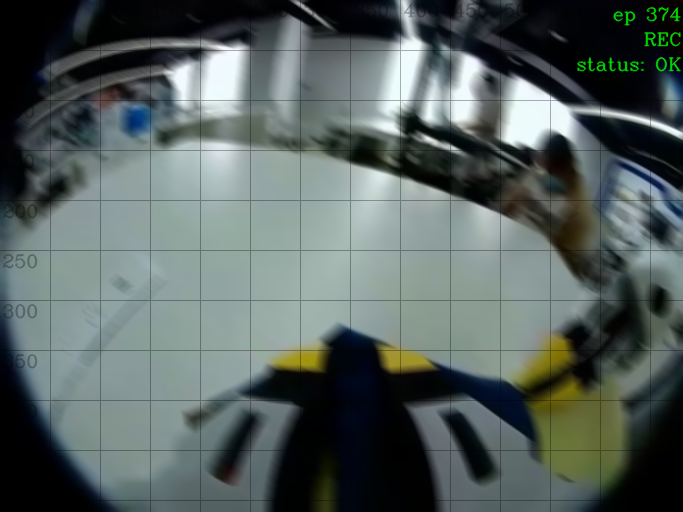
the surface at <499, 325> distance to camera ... 17 cm
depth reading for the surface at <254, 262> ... 18 cm
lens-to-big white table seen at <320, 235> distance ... 23 cm
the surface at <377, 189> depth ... 37 cm
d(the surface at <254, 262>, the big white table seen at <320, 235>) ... 8 cm
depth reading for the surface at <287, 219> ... 24 cm
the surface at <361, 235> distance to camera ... 24 cm
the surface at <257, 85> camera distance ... 273 cm
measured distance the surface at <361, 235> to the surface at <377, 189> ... 16 cm
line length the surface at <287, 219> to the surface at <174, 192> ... 20 cm
